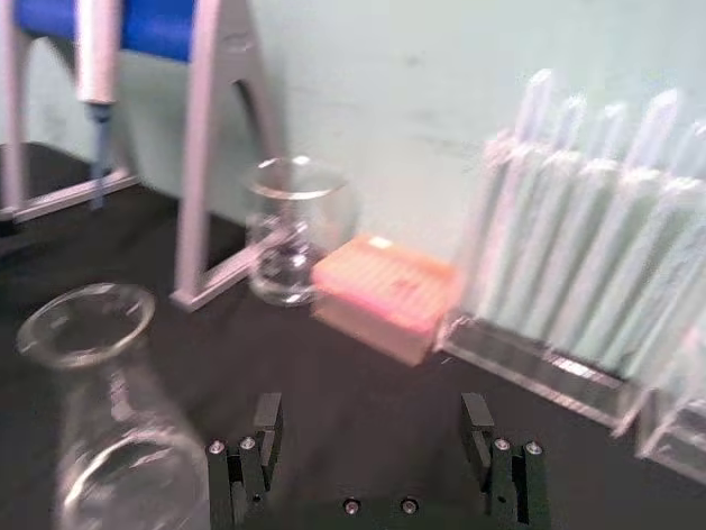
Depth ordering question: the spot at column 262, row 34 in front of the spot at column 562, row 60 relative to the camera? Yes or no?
no
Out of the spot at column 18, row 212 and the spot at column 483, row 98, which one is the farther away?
spot at column 18, row 212
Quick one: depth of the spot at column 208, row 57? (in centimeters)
33.1
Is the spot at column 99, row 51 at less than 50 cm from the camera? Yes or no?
yes
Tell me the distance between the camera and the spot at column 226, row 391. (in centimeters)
33.3
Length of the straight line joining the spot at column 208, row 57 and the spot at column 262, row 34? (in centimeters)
12.2
